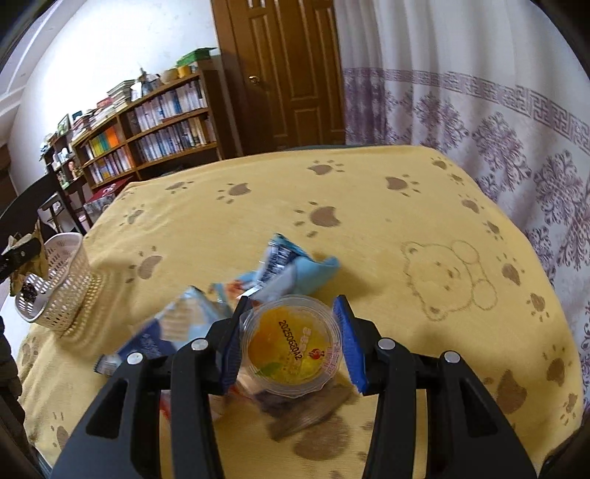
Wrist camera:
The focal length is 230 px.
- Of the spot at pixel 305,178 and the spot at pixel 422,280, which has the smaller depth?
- The spot at pixel 422,280.
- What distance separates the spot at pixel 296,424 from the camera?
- 12.0 centimetres.
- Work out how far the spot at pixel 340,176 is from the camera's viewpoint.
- 35.3 centimetres.
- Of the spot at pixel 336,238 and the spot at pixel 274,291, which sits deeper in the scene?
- The spot at pixel 336,238.
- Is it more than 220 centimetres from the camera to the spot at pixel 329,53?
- No.
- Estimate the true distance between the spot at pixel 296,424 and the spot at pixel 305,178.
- 33.5 centimetres.
